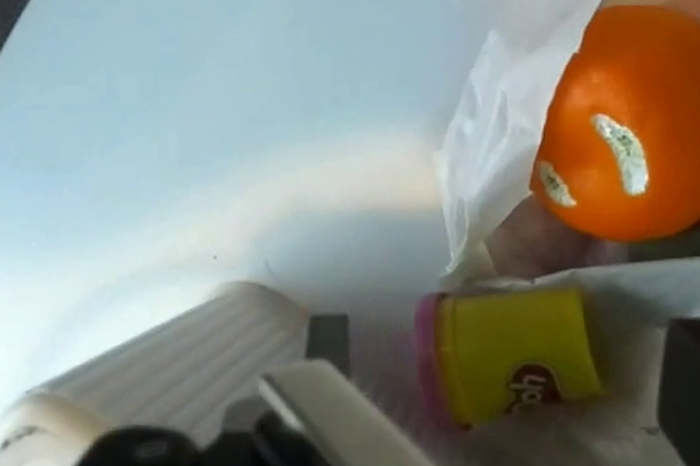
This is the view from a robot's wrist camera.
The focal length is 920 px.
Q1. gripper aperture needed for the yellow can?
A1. 55 millimetres

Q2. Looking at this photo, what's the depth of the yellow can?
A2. 296 millimetres

